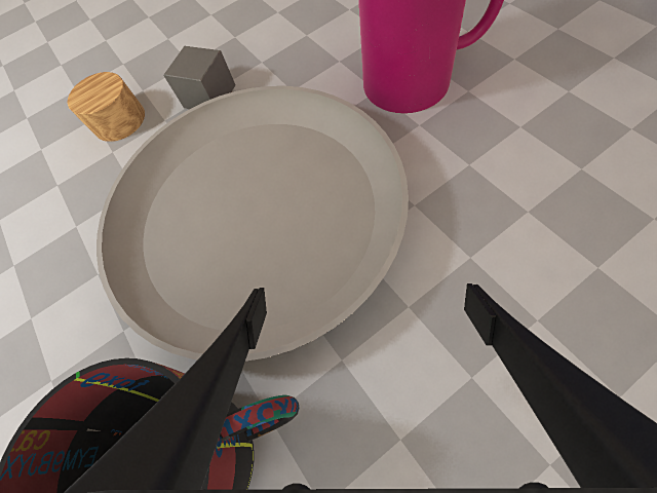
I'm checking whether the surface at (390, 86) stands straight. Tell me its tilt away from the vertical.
0°
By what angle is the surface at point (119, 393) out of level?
85°
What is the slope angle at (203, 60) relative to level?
0°
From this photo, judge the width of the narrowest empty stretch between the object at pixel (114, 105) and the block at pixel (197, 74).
3.9 centimeters
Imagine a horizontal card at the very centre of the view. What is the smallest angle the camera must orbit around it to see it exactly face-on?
27°
